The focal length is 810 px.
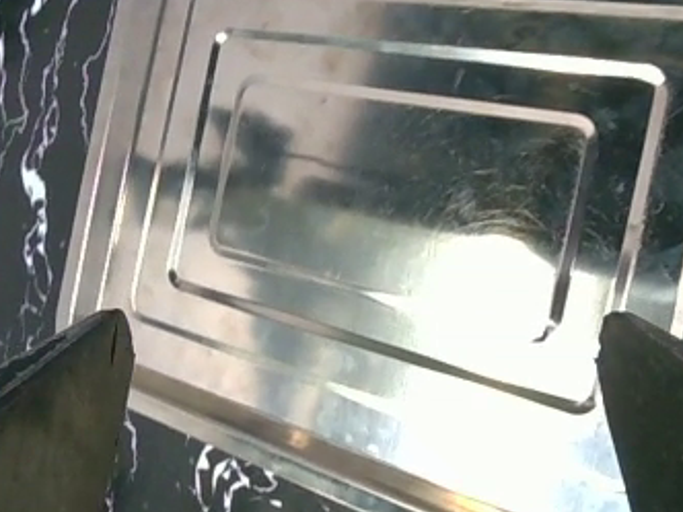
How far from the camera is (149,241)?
417 mm

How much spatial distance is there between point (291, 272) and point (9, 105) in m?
0.232

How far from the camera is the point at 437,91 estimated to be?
0.335 metres

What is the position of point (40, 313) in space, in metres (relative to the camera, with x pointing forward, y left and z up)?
(0.462, 0.170, -0.032)

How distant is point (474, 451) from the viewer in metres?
0.319

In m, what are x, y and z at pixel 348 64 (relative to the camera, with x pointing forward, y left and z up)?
(0.359, -0.003, 0.086)

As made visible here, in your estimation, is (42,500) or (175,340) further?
(175,340)

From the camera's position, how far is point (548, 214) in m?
0.308

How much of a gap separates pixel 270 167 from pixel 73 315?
5.55 inches

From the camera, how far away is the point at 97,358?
13.2 cm

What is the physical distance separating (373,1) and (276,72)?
58mm

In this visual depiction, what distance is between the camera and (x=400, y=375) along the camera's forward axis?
0.338 meters

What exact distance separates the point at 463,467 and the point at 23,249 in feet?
0.955

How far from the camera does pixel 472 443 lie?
32.0 centimetres

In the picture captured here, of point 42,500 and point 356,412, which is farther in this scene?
point 356,412

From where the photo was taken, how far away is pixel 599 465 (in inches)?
11.54

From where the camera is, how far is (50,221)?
462 mm

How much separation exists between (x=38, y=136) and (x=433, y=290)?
0.268 metres

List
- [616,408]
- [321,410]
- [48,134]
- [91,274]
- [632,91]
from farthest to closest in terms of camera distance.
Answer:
[48,134]
[91,274]
[321,410]
[632,91]
[616,408]

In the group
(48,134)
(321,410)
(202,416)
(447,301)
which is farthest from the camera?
(48,134)

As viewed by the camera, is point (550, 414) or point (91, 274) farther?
point (91, 274)

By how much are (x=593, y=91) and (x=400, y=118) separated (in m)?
0.083

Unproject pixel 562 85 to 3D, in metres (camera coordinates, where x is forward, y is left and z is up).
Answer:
(0.306, -0.086, 0.066)
